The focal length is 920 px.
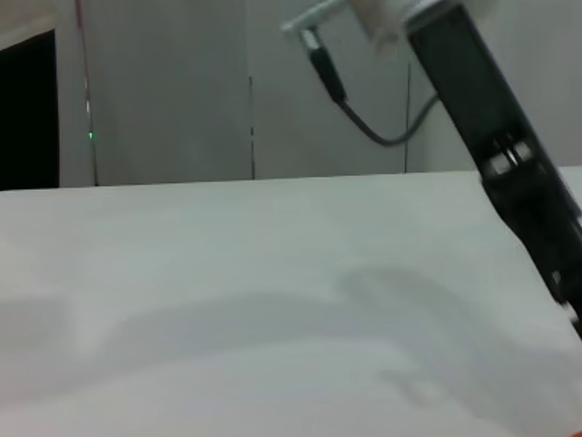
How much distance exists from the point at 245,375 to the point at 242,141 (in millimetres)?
1434

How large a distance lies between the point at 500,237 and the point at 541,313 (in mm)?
116

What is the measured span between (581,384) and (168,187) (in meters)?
0.381

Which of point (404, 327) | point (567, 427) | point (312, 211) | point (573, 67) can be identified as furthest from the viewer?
point (573, 67)

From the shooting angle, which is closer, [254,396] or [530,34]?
[254,396]

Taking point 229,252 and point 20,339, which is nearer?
point 20,339

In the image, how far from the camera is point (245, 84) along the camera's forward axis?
1.871 m

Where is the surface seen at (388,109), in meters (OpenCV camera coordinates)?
(0.206, -0.231, 1.941)

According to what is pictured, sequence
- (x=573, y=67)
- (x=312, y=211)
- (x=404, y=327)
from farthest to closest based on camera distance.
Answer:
(x=573, y=67) > (x=312, y=211) > (x=404, y=327)

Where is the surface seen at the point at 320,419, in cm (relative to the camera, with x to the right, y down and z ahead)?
(1.4, 9.9, 45.8)

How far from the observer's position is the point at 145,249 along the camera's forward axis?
2.093ft

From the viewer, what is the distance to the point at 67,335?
53.0cm

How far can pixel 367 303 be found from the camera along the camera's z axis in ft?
1.872

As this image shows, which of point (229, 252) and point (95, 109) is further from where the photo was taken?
point (95, 109)

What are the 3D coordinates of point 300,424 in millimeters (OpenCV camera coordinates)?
(5, 100, 454)

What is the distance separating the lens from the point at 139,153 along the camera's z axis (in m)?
1.856

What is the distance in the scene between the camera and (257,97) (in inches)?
74.26

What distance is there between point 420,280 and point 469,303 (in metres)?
0.041

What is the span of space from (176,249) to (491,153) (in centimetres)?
31.9

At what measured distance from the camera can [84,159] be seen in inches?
72.74

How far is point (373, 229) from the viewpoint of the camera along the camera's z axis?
2.226 ft

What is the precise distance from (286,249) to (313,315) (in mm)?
97

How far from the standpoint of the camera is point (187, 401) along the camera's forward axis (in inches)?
18.53
